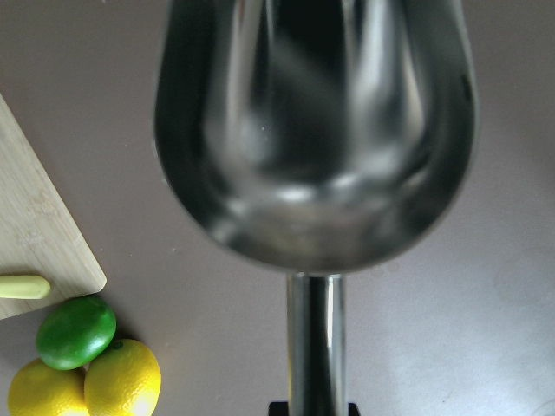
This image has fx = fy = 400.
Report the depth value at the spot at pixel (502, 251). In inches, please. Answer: Approximately 14.7 in.
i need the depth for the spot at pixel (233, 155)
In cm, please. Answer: Approximately 16.4 cm.
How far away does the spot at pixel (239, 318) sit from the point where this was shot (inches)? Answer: Approximately 15.0 in.
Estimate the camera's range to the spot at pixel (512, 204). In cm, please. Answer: Approximately 35.1 cm.
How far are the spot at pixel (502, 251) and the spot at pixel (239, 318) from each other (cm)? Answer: Approximately 25.4 cm.
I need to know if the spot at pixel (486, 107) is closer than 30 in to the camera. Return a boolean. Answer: True
